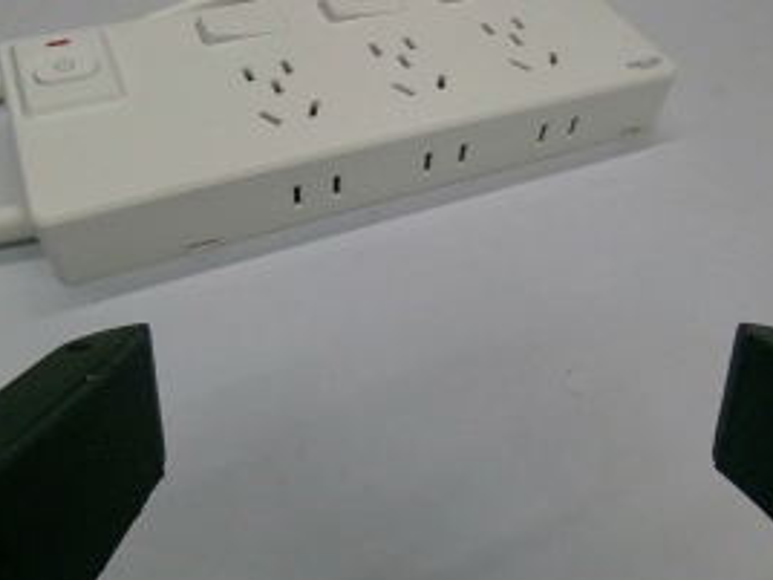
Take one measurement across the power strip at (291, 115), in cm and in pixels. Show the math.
Real size ≈ 20.8 cm
Opposite edges: (24, 166), (653, 46)
Size in pixels = √((653 − 24)² + (166 − 46)²) = 640 px
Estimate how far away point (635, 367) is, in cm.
17.5
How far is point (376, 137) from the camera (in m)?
0.185
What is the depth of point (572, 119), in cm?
21.3
